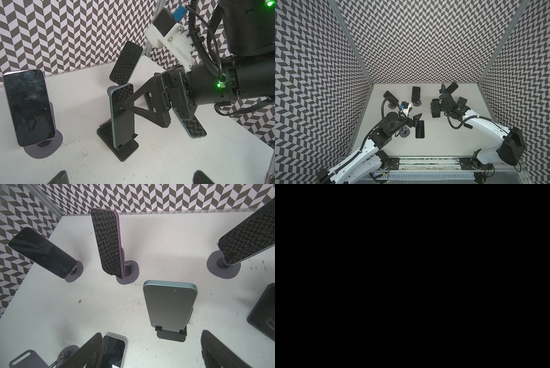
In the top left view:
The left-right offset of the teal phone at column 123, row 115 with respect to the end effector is 0.5 centimeters to the left.
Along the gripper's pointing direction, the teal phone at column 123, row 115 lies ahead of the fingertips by 24.1 centimeters.
